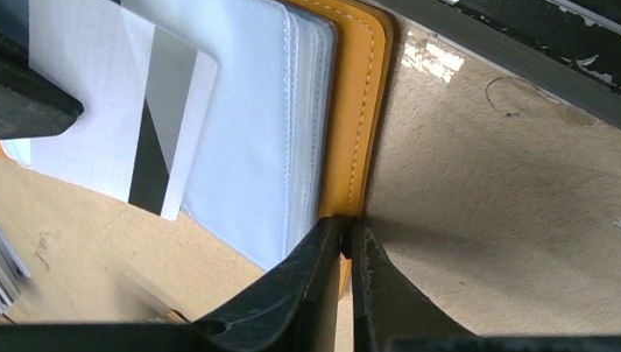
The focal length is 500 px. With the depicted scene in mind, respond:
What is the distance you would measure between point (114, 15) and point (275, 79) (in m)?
0.055

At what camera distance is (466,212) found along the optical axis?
0.125 metres

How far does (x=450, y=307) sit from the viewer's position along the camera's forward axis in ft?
0.481

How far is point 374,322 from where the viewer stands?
76mm

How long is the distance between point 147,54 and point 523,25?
10.7 centimetres

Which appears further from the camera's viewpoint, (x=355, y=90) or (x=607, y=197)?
(x=355, y=90)

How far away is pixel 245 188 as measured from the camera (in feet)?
0.530

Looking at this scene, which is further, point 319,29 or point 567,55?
point 319,29

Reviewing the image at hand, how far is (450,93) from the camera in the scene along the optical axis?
0.363 ft

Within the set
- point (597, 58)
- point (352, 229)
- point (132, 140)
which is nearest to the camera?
point (597, 58)

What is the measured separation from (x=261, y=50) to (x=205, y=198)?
0.224ft

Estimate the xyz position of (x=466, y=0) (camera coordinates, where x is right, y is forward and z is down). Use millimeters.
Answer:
(31, 94, -35)

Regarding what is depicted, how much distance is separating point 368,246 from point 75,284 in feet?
0.867

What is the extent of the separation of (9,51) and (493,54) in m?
0.142

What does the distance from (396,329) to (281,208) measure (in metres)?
0.086

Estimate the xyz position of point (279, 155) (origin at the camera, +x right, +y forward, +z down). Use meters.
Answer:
(-0.008, 0.143, -0.006)

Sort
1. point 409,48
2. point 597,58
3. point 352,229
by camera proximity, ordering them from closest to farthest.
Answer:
point 597,58 → point 409,48 → point 352,229

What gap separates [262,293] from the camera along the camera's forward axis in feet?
0.302

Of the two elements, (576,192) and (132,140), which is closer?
(576,192)

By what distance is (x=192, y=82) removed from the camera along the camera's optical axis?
0.149 meters

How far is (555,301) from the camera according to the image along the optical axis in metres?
0.123

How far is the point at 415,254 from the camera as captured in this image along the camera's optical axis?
144mm

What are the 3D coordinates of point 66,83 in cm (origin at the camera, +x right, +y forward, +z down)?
(-7.6, 16.7, -3.0)
